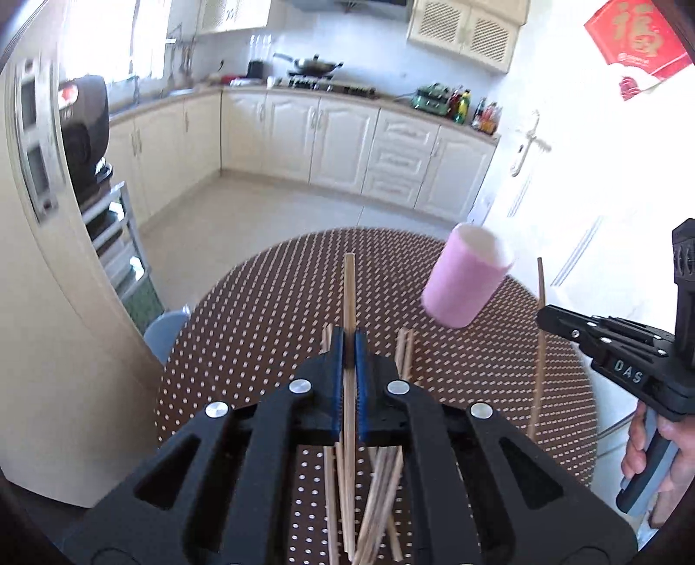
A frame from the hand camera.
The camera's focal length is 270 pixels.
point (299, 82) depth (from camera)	156.2 centimeters
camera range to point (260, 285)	31.2 centimeters
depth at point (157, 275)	108.9 centimeters
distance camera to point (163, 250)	121.1 centimeters
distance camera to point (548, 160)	54.2 centimeters
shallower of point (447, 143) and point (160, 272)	point (160, 272)
